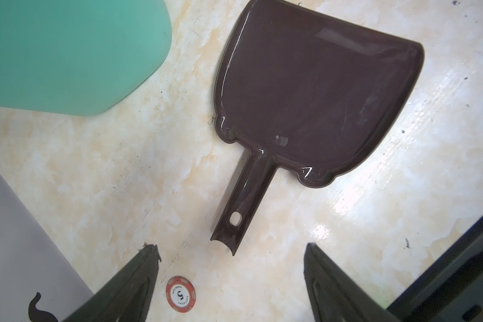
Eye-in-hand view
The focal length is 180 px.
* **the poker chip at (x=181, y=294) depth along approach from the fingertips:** 65 mm
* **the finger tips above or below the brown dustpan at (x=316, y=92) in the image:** Below
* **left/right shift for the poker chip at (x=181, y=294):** Left by 56 mm
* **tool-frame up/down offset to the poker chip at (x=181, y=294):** Down by 157 mm
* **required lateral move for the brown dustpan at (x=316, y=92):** Right
